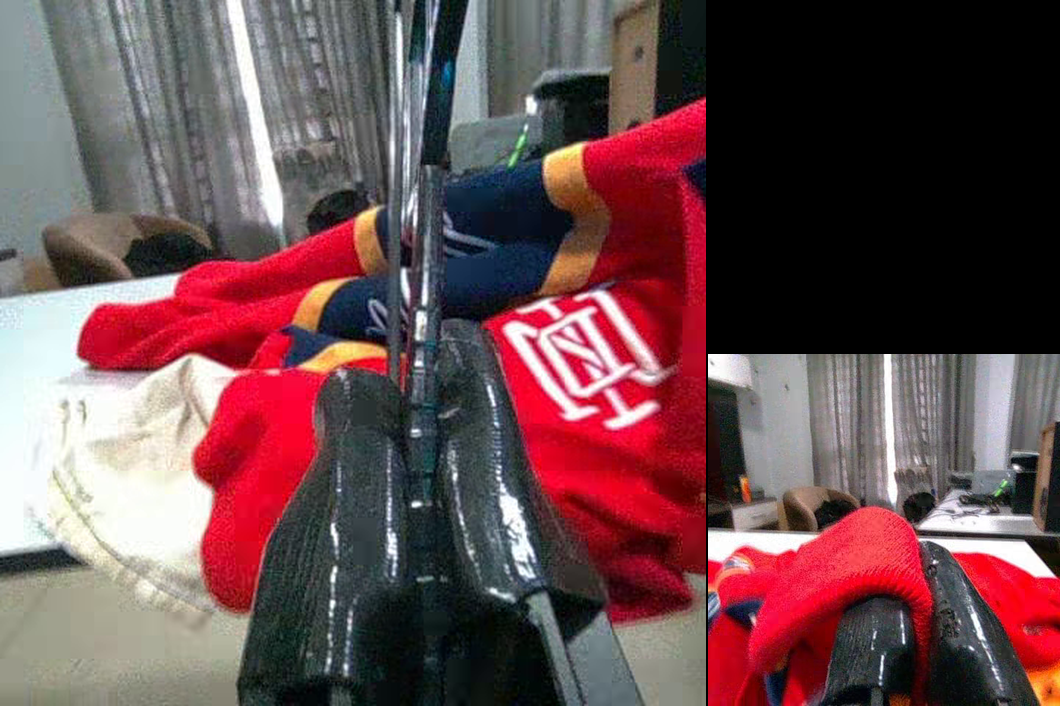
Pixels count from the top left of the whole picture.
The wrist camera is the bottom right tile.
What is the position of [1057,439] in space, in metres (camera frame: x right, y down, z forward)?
(0.492, -0.257, 0.844)

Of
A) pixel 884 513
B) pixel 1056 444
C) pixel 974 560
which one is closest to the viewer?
pixel 884 513

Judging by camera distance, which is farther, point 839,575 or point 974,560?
point 974,560

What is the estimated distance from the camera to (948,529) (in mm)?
961

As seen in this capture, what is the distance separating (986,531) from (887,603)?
0.934m

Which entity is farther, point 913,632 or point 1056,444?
point 1056,444

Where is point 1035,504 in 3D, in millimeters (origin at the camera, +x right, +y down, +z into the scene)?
(531, -89, 1046)

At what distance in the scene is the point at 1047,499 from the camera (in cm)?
88.6

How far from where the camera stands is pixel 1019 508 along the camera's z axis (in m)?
1.132

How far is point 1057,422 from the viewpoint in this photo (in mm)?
843

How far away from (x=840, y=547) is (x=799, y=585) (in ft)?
0.046

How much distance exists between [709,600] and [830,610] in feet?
0.963

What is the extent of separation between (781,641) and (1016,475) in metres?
1.177

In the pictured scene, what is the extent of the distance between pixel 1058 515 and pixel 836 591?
966 millimetres

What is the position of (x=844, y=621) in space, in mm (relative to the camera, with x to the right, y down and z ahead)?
(-8, 19, 62)

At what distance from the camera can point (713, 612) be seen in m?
0.288

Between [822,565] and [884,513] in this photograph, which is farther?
[884,513]

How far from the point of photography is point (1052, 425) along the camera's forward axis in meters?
0.884

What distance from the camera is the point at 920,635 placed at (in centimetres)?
6.2

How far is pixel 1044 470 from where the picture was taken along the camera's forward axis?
37.24 inches

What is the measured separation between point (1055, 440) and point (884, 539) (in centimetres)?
94.7

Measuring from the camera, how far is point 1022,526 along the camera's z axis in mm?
977

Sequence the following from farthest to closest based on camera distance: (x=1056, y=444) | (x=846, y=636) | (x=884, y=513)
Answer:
(x=1056, y=444), (x=884, y=513), (x=846, y=636)
